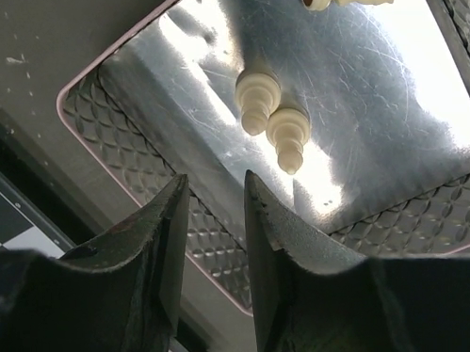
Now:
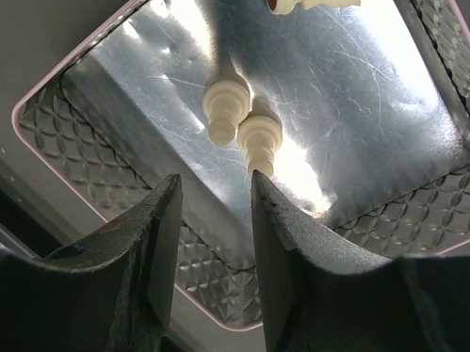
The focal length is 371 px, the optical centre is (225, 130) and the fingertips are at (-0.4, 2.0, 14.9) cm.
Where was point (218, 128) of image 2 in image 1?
[251, 118]
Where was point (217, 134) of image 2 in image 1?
[250, 123]
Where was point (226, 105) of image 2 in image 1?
[258, 97]
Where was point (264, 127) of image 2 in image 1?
[292, 120]
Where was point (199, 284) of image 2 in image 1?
[223, 271]
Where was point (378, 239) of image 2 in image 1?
[400, 233]
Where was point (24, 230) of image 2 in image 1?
[56, 212]
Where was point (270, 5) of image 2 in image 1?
[306, 1]
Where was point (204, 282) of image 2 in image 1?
[228, 269]
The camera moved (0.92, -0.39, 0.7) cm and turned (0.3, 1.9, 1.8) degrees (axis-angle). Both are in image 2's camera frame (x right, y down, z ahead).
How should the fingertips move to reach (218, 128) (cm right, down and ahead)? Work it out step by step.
In image 1: (251, 118)
Lens distortion: small
With the camera's turn undone = (251, 118) rotated by (-0.3, -1.9, -1.8) degrees = (238, 119)
Parallax in x = 238 - 218 = 20 px
Pixels from centre = 238 - 225 = 13 px
Depth = (focal length · move right - pixels from centre · move ahead) / parallax = (371 · 0.92 - 13 · 0.7) / 20 = (341.32 - 9.1) / 20 = 332.22 / 20 = 16.6 cm
Right of the camera = (x - centre x) · depth / focal length = (218 - 225) · 16.6 / 371 = -0.3 cm
Down from the camera = (y - centre y) · depth / focal length = (128 - 130) · 16.6 / 371 = -0.1 cm
From the fingertips = (right, down, depth) - fingertips = (-0.3, -0.1, 16.6) - (-0.4, 2.0, 14.9) = (0.1, -2.1, 1.7) cm
Is that point where the fingertips would close? no
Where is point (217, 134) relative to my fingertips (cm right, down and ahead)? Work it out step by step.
In image 1: (250, 123)
Lens distortion: small
With the camera's turn undone = (250, 123) rotated by (-0.3, -1.9, -1.8) degrees = (237, 124)
Parallax in x = 237 - 217 = 20 px
Pixels from centre = 237 - 225 = 12 px
Depth = (focal length · move right - pixels from centre · move ahead) / parallax = (371 · 0.92 - 12 · 0.7) / 20 = (341.32 - 8.4) / 20 = 332.92 / 20 = 16.6 cm
Right of the camera = (x - centre x) · depth / focal length = (217 - 225) · 16.6 / 371 = -0.4 cm
Down from the camera = (y - centre y) · depth / focal length = (134 - 130) · 16.6 / 371 = 0.2 cm
From the fingertips = (right, down, depth) - fingertips = (-0.4, 0.2, 16.6) - (-0.4, 2.0, 14.9) = (0.0, -1.8, 1.7) cm
Is that point where the fingertips would close? no
